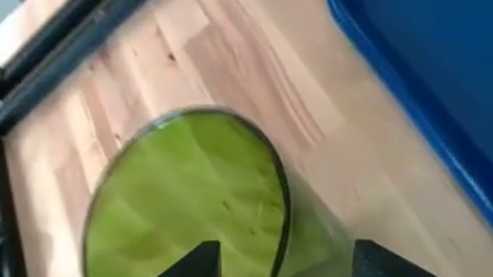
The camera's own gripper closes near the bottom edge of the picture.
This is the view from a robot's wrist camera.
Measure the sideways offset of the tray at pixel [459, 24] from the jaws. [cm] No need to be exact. right by 13
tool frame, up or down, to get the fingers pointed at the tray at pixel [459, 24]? up
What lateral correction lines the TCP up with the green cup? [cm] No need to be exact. left by 3
